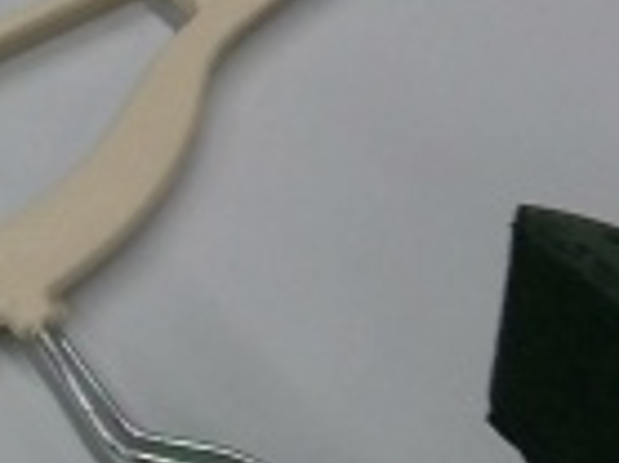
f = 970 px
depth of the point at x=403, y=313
Roughly 18.5 centimeters.
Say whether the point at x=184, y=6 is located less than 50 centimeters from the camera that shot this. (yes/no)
yes
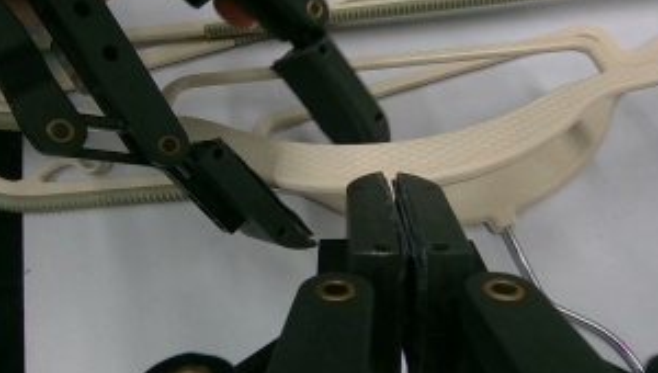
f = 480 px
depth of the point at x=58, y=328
Roughly 16.6 centimeters.
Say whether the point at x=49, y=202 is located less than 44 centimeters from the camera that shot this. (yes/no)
yes
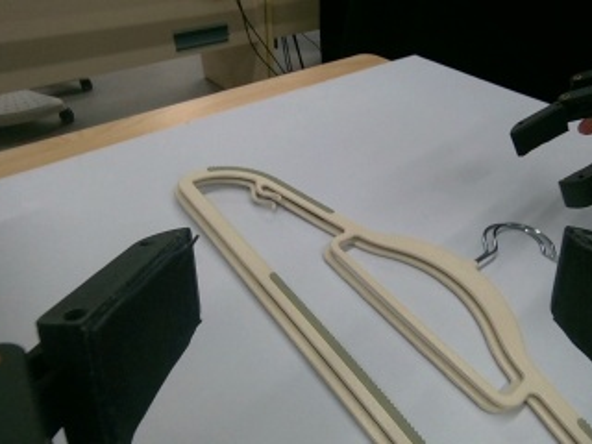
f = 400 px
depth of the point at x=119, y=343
Roughly 7.0 centimeters.
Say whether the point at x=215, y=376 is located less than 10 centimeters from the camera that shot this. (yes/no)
no
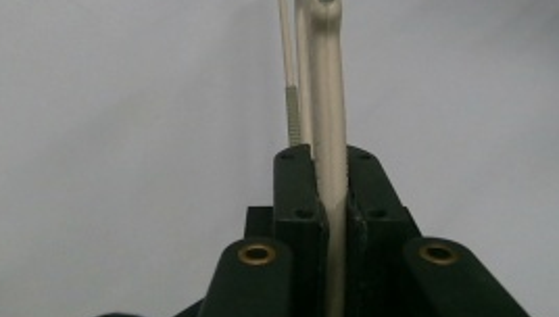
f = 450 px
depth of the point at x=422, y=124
Roughly 26.8 centimeters.
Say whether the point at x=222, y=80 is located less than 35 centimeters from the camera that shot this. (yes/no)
yes
